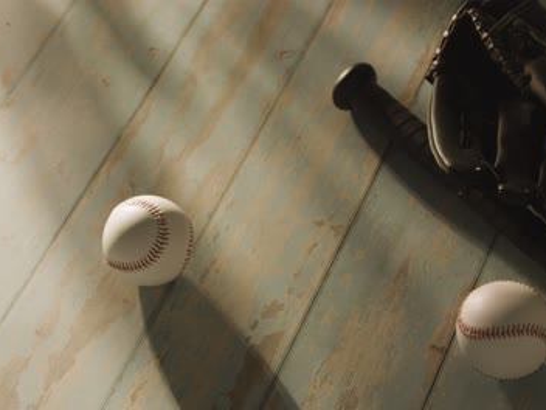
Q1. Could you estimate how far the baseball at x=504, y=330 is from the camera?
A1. Around 0.855 metres

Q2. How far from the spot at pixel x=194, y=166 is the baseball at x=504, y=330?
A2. Around 0.331 metres

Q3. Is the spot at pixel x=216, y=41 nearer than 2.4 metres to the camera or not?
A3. Yes

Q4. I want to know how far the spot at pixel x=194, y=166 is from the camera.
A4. Around 1.045 metres

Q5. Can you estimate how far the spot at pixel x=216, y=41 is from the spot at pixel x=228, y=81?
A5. Around 0.050 metres

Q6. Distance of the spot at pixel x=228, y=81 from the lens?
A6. Around 1.086 metres

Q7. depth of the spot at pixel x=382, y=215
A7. Around 0.998 metres

